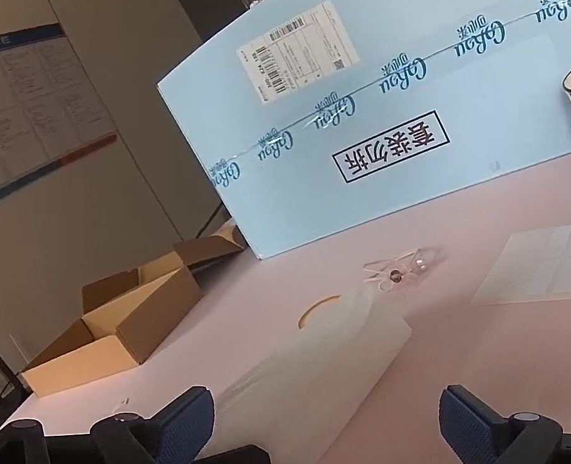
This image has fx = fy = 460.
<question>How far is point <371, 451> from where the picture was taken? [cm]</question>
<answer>Approx. 19.5 centimeters.</answer>
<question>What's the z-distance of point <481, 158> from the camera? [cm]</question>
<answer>Approx. 44.3 centimeters.</answer>
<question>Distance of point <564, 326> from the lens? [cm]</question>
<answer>Approx. 19.4 centimeters.</answer>
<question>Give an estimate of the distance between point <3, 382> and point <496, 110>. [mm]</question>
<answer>Approx. 1595 millimeters.</answer>
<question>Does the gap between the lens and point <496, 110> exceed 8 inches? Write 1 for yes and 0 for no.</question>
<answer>1</answer>
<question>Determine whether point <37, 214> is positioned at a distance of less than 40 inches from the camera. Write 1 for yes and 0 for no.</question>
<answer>0</answer>
